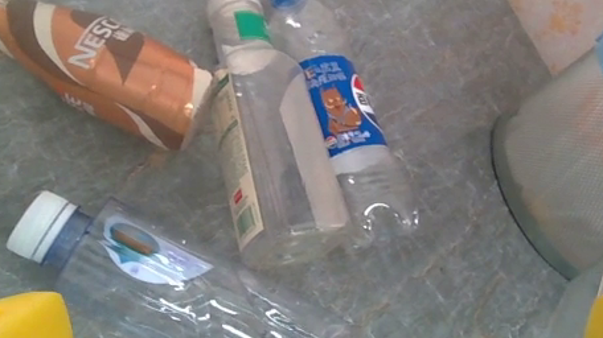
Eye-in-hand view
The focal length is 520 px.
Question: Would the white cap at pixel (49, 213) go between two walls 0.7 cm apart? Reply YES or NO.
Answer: NO

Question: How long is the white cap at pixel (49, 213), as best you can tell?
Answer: It measures roughly 3.1 cm.

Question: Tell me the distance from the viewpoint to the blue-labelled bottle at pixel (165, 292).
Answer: About 25.0 cm from the camera.

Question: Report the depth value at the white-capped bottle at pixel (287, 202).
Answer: Close to 29.5 cm.

